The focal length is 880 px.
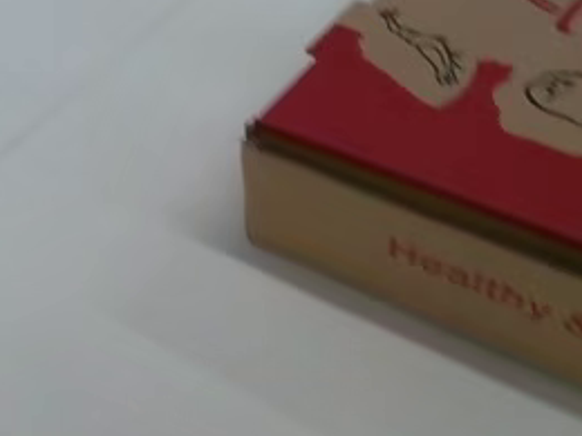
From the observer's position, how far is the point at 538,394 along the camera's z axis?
0.686 feet

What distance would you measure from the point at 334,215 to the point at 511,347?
0.053 meters

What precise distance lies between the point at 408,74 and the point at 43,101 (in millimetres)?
128

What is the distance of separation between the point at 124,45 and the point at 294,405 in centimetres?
16.4

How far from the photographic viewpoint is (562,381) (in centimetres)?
21.2

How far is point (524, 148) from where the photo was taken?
21.0 cm

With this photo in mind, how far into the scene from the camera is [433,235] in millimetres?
208

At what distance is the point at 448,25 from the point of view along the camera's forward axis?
24.4 cm

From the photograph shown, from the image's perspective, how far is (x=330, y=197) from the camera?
8.54 inches

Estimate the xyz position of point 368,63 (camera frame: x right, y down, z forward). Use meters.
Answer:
(0.019, -0.038, 0.233)

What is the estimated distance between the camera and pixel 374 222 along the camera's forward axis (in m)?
0.215

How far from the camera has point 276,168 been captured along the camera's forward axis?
0.221 metres

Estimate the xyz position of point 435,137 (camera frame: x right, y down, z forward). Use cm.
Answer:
(3.3, -1.8, 21.3)

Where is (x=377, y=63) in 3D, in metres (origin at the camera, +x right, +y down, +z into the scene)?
(0.022, -0.038, 0.233)

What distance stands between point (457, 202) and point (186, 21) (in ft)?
0.532

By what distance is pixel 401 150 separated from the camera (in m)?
0.210
